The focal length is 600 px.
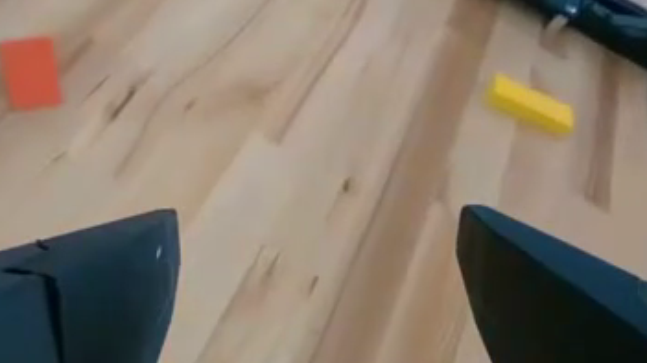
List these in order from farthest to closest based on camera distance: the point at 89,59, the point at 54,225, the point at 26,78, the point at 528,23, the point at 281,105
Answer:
the point at 528,23
the point at 281,105
the point at 89,59
the point at 26,78
the point at 54,225

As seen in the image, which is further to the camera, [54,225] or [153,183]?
[153,183]

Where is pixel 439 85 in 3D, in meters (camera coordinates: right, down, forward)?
(0.093, -0.079, 0.494)

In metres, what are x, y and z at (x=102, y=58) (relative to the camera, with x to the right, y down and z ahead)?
(-0.150, -0.083, 0.388)

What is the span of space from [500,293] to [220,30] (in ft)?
1.26

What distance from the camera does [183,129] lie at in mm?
381

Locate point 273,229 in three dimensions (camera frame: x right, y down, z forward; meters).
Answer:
(-0.031, 0.029, 0.368)

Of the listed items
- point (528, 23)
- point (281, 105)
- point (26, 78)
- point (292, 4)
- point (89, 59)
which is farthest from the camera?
point (528, 23)

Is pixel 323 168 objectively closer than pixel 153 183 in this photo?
No

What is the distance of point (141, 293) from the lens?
83mm

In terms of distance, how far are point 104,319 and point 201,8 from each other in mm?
410

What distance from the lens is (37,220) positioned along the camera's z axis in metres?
0.32

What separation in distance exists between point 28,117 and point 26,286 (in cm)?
32.6

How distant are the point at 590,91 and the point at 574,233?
0.566ft

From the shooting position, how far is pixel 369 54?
0.49 metres

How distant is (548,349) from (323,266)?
0.29 metres

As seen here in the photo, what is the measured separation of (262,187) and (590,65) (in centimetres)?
37.8

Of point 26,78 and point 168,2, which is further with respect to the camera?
point 168,2

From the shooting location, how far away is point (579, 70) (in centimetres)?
57.7

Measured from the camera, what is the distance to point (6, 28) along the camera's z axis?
37.1cm

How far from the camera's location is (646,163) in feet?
1.76

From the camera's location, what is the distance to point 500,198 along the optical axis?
1.482 ft

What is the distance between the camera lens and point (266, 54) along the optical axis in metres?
0.45
